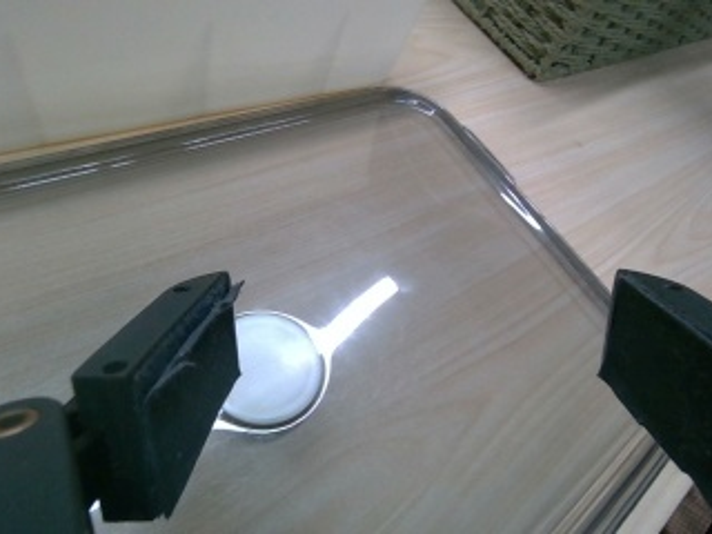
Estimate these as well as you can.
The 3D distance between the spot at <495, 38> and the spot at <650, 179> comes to 13.2 centimeters.
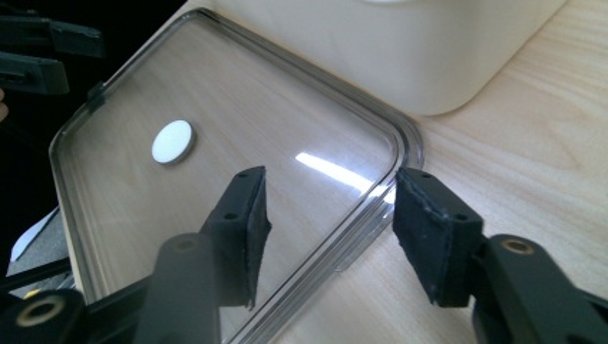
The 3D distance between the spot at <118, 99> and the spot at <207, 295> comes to 31.2 centimeters.
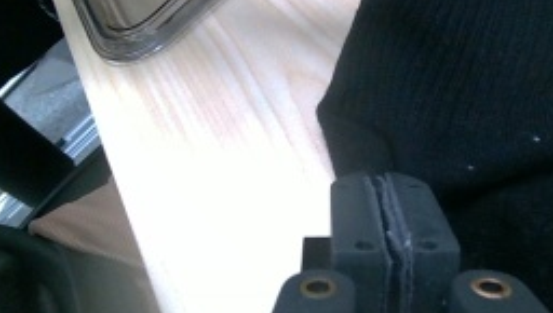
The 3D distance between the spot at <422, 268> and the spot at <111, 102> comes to 15.6 centimeters.
